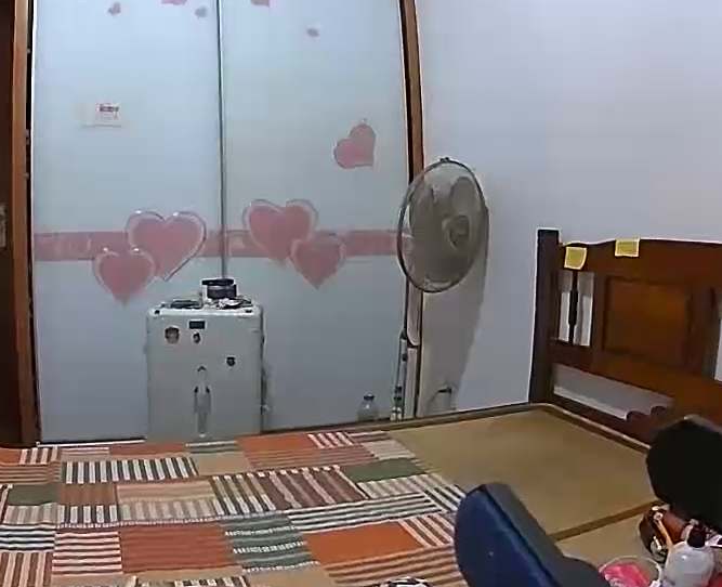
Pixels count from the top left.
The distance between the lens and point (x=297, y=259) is 8.2 feet.
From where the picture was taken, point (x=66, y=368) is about 7.2 feet away.
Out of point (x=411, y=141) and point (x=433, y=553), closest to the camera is point (x=433, y=553).
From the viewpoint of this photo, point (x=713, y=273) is 4.6 feet away.
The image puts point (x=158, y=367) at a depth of 6.5 feet.
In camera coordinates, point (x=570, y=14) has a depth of 5.9 feet.
